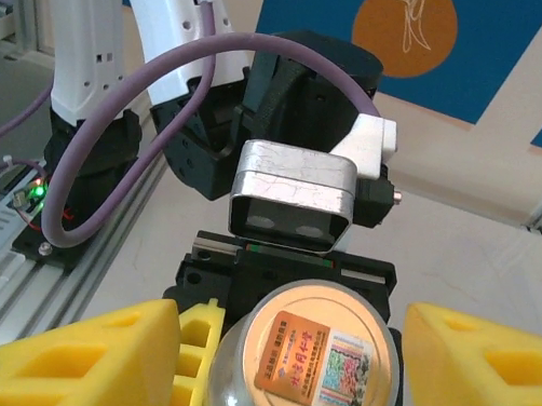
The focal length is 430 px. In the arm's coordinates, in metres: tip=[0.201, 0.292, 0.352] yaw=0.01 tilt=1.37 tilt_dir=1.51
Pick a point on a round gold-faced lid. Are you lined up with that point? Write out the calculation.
Round gold-faced lid: pixel (321, 357)
Spot straight below the gripper: (281, 339)
Error right in the picture ~ 0.010 m
Error up in the picture ~ -0.003 m
Picture right, in the arm's axes = (cos(yaw), sin(yaw)) = (cos(0.01), sin(0.01)) = (1.000, 0.010)
Picture up, in the arm's axes = (-sin(yaw), cos(yaw)) = (-0.010, 1.000)
Move = error right * picture right + error up * picture up = 0.010 * (1.000, 0.010) + (-0.003) * (-0.010, 1.000) = (0.010, -0.003) m
Goal = tip + move = (0.201, 0.292) + (0.010, -0.003) = (0.211, 0.289) m
Length of the move = sqrt(0.010**2 + (-0.003)**2) = 0.010 m
Lined up (within 0.02 m)? 0.010 < 0.02, so yes
